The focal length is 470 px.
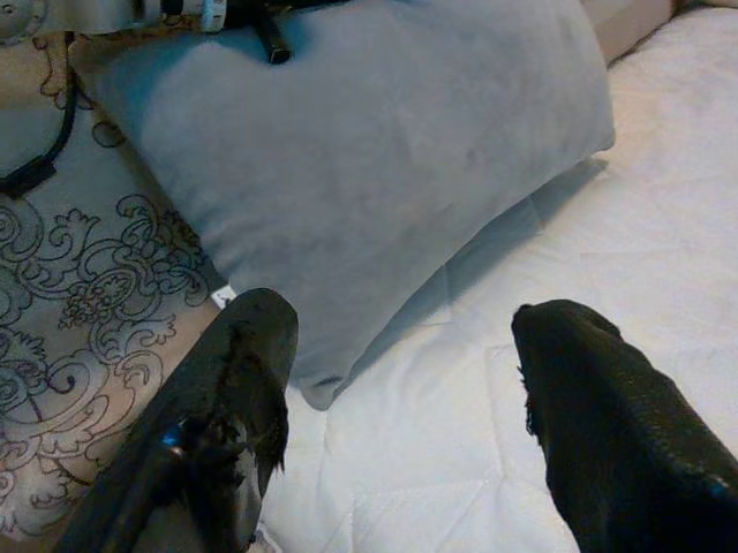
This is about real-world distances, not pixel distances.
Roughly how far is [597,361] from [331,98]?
0.245 meters

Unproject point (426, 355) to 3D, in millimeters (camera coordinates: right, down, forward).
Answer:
(38, 58, 325)

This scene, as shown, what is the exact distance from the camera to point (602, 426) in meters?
0.067

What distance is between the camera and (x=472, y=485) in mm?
255

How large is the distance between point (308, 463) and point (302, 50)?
251 mm

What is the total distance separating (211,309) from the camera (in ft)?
1.063

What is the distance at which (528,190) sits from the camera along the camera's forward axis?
1.177 feet

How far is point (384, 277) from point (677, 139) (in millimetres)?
405

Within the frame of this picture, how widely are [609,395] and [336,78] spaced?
0.260 meters

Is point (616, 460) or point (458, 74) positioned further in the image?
point (458, 74)

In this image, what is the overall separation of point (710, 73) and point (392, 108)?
58.0 cm

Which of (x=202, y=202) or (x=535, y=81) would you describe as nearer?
(x=202, y=202)

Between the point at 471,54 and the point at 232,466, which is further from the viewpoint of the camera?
the point at 471,54

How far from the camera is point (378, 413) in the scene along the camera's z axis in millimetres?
298

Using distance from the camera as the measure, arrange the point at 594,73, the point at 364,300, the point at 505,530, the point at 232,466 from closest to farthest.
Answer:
the point at 232,466 → the point at 505,530 → the point at 364,300 → the point at 594,73

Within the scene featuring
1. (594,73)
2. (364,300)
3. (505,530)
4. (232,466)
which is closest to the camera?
(232,466)

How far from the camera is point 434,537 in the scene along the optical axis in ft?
0.798

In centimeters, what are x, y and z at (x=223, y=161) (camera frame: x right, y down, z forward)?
(-8.5, -6.3, 27.0)

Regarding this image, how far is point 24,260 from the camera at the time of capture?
257mm

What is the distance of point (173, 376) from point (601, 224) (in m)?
0.413

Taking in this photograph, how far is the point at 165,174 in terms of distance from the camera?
279mm

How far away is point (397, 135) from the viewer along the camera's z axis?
29.0cm

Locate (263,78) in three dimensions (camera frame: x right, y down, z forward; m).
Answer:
(-0.063, -0.112, 0.274)
